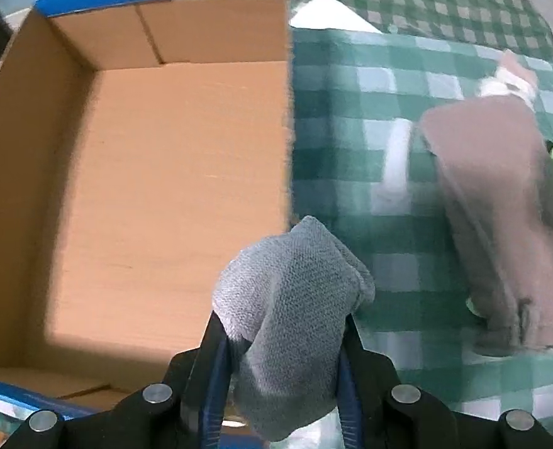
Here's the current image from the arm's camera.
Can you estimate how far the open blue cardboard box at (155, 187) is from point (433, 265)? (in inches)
9.2 inches
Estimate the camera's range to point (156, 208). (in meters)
0.304 meters
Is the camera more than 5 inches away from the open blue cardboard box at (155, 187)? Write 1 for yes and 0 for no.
1
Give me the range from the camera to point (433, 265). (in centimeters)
28.5 centimeters
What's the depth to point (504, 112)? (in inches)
10.1 inches
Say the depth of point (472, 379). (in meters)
0.258 meters
